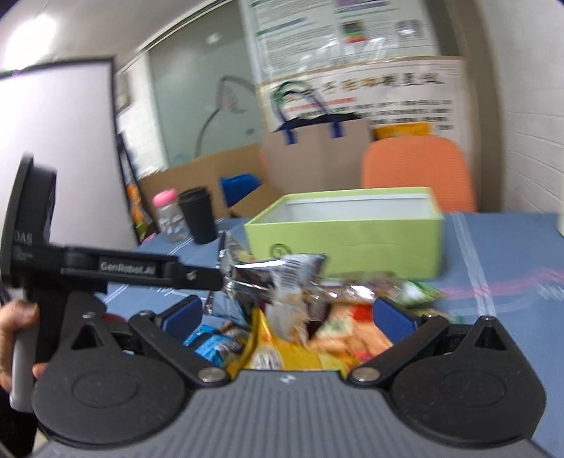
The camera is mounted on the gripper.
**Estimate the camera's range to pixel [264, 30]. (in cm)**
98.4

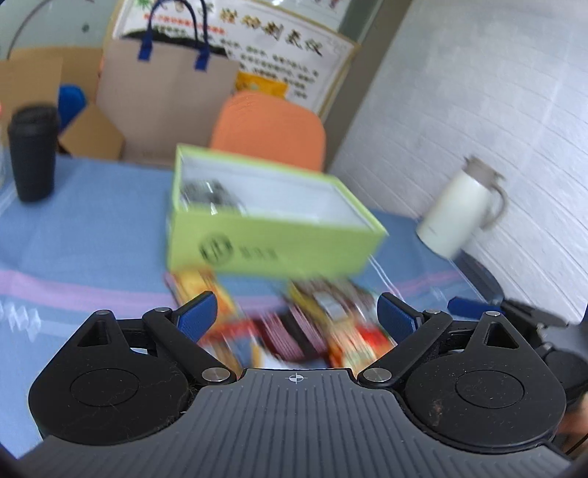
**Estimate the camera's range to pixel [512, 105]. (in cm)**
53.4

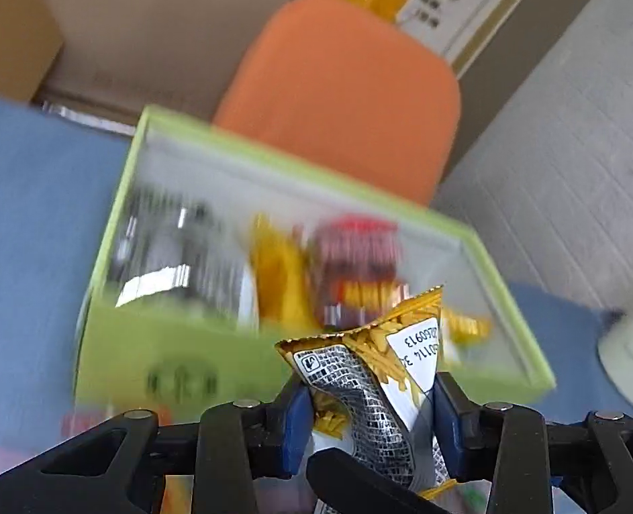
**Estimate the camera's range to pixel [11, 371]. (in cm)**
22.3

